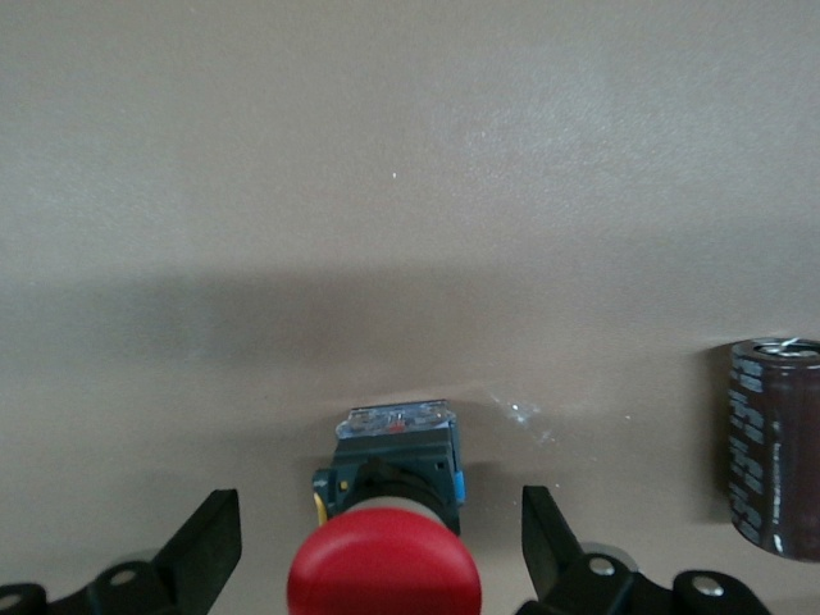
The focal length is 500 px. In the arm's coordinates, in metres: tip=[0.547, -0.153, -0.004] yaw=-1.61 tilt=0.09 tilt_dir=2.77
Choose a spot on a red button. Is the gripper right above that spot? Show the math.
Red button: at (377, 560)
Where the gripper would land: (384, 490)
Offset right in the picture ≈ 0.006 m
Offset up in the picture ≈ 0.027 m (measured parallel to the ground, though from here the point appears below the landing spot)
Picture right, in the arm's axes = (cos(yaw), sin(yaw)) = (cos(-1.61), sin(-1.61)) = (-0.039, -0.999)
Picture up, in the arm's axes = (-sin(yaw), cos(yaw)) = (0.999, -0.039)
Move = offset right · picture right + offset up · picture up = 0.006 · (-0.039, -0.999) + 0.027 · (0.999, -0.039) = (0.027, -0.007) m
New position = tip + move = (0.547, -0.153) + (0.027, -0.007) = (0.574, -0.160) m
Distance to move = √(0.027² + (-0.007)²) = 0.028 m
Lined up (within 0.02 m)? 0.028 ≥ 0.02, so no
